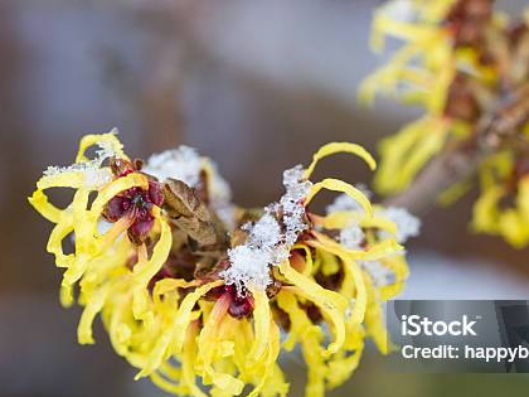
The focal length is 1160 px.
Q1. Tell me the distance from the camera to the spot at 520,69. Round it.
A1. The spot at 520,69 is at a depth of 14 centimeters.

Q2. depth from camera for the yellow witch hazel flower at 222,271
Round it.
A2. The camera is separated from the yellow witch hazel flower at 222,271 by 10 centimeters.

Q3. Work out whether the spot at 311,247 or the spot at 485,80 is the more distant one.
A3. For the spot at 311,247 versus the spot at 485,80, the deeper object is the spot at 485,80.

